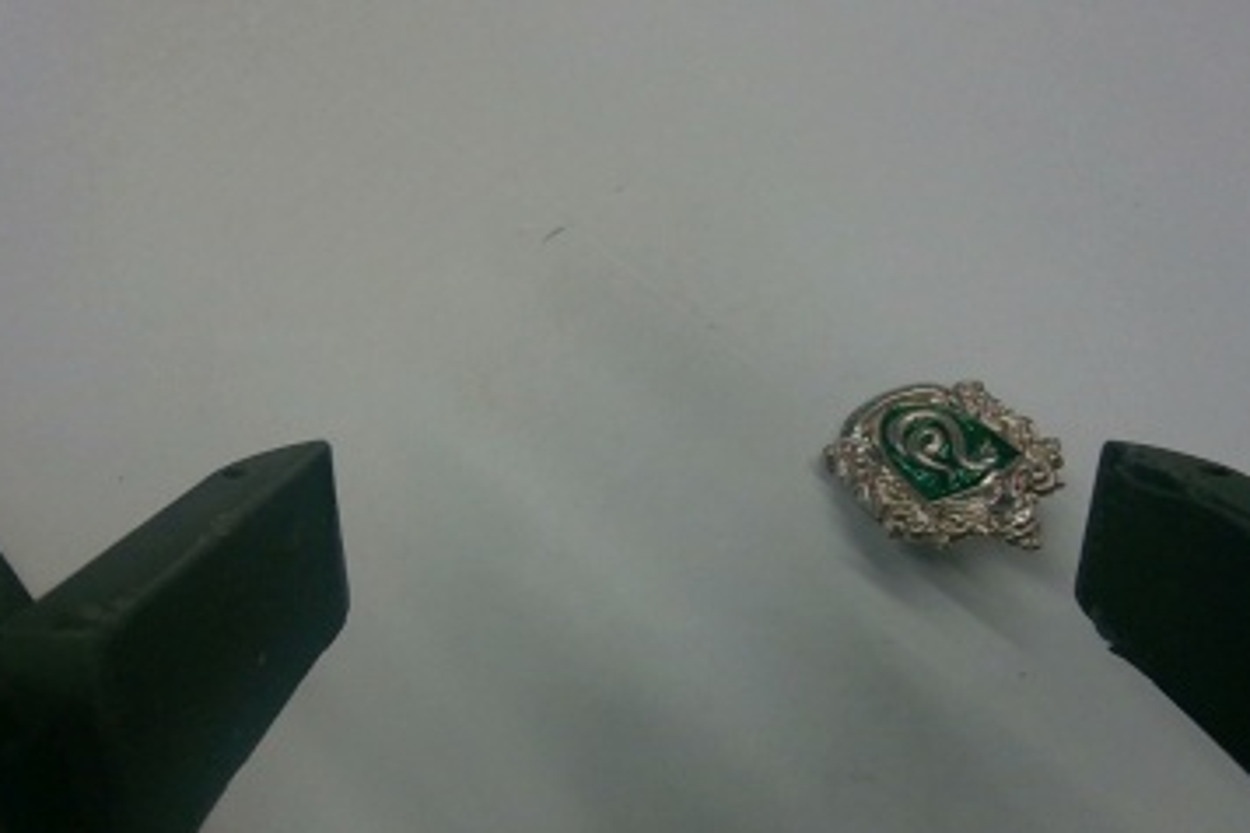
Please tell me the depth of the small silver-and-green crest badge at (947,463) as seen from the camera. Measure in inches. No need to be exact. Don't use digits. five inches
